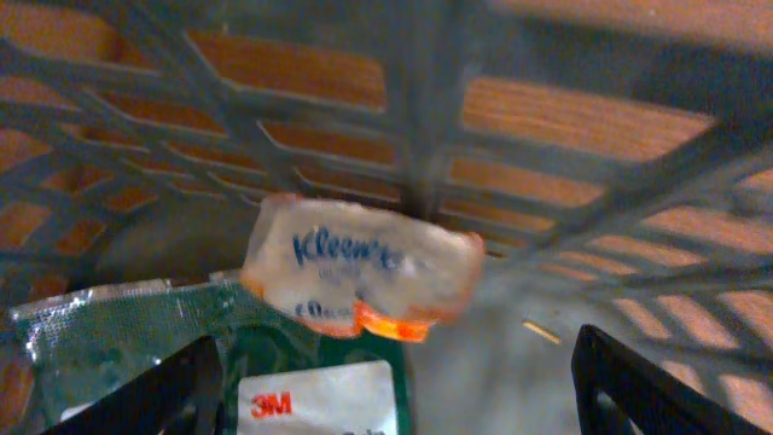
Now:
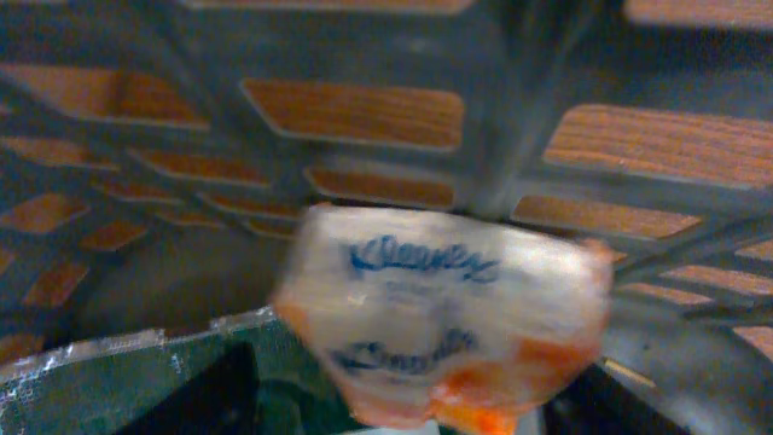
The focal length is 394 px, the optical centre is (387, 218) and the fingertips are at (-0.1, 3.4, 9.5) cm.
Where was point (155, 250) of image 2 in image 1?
[164, 213]
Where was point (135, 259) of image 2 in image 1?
[146, 219]
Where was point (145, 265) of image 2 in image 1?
[154, 224]
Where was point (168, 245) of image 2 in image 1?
[175, 209]
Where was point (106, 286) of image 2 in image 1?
[120, 241]
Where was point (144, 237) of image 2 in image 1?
[155, 201]
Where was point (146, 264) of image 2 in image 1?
[155, 223]
